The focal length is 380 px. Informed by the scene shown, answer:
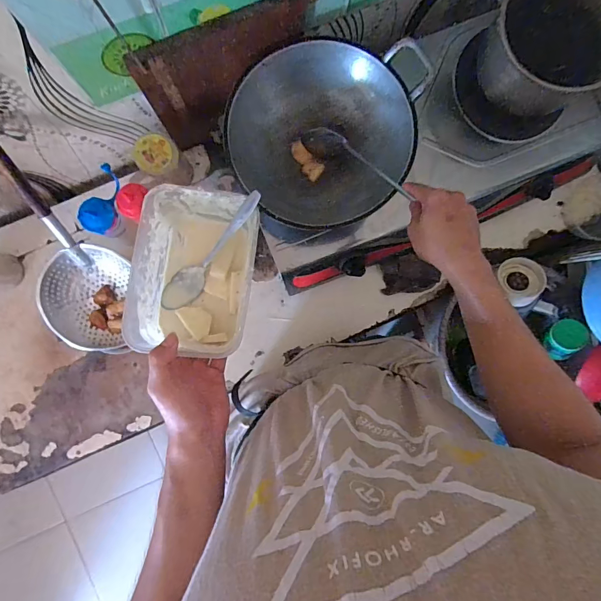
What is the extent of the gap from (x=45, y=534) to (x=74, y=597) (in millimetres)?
267

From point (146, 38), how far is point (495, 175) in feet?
2.139

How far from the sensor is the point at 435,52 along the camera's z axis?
70.5 cm

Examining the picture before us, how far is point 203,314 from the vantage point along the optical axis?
17.16 inches

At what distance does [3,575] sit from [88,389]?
47.53 inches

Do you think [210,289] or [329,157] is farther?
[329,157]

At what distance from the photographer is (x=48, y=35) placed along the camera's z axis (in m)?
0.449

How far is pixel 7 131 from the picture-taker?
56.1 centimetres

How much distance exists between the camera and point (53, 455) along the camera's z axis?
0.798 metres

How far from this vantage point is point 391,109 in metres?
0.632

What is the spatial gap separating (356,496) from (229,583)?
0.086 meters

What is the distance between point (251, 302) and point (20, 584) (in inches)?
60.14

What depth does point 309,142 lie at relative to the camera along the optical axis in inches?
26.80

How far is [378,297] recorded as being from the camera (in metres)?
0.825

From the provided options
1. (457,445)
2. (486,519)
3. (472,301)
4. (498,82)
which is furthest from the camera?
(498,82)

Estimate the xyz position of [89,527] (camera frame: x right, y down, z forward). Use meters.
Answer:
(-0.800, 0.862, 1.435)

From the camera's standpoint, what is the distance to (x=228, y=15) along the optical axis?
536 millimetres

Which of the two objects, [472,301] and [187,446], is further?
[472,301]

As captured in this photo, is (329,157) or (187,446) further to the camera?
(329,157)

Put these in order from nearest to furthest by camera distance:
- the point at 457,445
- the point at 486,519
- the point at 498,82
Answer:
1. the point at 486,519
2. the point at 457,445
3. the point at 498,82

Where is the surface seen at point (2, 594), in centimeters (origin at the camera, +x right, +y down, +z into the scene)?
(-109.8, 108.3, 139.6)

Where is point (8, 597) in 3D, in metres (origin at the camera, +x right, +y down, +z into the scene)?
(-1.081, 1.100, 1.401)

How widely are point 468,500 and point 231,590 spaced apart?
5.39 inches
